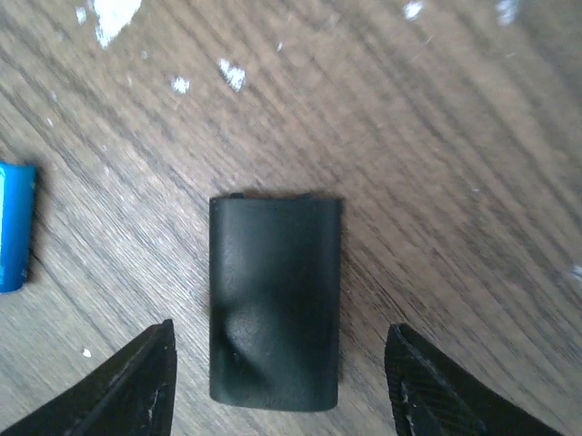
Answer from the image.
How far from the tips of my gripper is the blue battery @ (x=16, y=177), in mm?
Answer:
101 mm.
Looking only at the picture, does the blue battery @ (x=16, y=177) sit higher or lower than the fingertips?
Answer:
Higher.
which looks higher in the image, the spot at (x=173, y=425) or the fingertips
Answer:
The fingertips.
